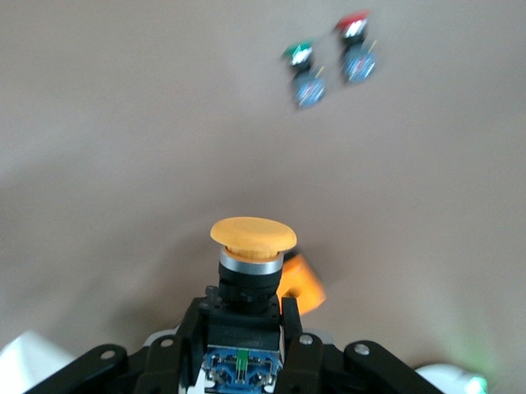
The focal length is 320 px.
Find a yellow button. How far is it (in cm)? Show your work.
Position in the image: (252, 234)
Edge pixels: (213, 239), (297, 239)
Size in the image = 297 - 213 = 84 px
Physical size ≈ 4.0 cm
Depth = focal length · physical size / size in the image = 320 · 4.0 / 84 = 15.2 cm
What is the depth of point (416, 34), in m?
0.42
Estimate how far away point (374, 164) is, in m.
0.49
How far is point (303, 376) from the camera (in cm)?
9.0
